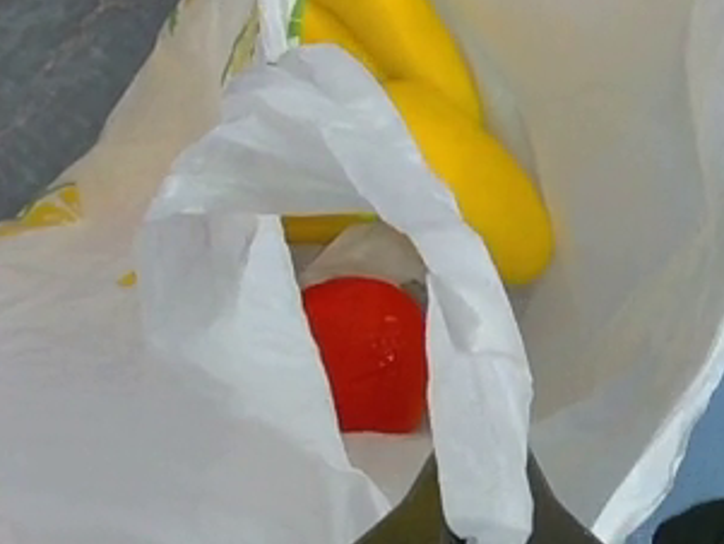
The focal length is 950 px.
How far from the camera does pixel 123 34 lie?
528 mm

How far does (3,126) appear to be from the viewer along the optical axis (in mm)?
505

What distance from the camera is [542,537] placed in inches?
3.76

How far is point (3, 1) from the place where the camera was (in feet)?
1.731

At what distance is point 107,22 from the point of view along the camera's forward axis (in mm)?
529
